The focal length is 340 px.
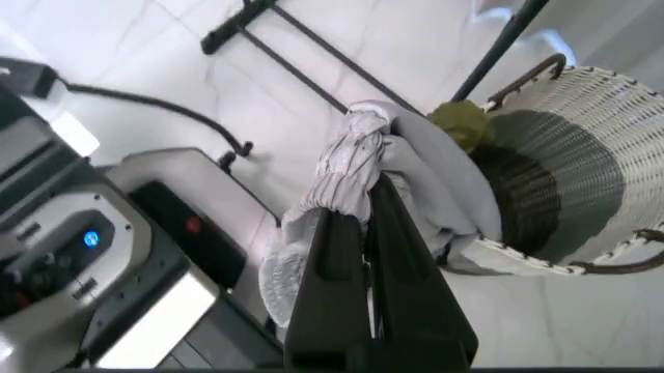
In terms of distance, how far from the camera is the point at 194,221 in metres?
0.673

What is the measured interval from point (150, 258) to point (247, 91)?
28.97 inches

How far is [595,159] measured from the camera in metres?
0.738

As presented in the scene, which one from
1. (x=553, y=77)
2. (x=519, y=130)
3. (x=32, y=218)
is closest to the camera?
(x=32, y=218)

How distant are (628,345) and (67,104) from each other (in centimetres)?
174.8

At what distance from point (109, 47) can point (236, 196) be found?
78.5 centimetres

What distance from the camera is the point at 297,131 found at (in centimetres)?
102.0

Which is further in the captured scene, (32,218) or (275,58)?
(275,58)

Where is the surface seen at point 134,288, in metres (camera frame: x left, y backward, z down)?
(0.246, -0.416, 0.127)

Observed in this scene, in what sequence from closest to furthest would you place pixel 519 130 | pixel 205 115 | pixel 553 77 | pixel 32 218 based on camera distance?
pixel 32 218
pixel 553 77
pixel 519 130
pixel 205 115

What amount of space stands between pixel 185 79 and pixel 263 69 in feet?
0.805

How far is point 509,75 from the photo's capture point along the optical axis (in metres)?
1.124

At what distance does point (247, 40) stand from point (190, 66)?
0.204 m

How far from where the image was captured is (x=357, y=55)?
110.9cm

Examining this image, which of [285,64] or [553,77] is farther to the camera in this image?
[285,64]

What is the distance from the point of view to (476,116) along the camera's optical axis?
515mm

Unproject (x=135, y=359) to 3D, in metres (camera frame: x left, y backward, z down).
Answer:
(0.215, -0.364, 0.189)

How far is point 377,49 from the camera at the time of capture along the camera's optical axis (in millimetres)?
1120

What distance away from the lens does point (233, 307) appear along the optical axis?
0.401 metres

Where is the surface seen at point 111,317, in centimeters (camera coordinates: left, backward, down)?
(26.7, -40.3, 15.9)

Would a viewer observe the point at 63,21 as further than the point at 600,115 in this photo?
Yes

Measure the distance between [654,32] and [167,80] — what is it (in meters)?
1.437

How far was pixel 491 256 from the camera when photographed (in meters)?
0.526
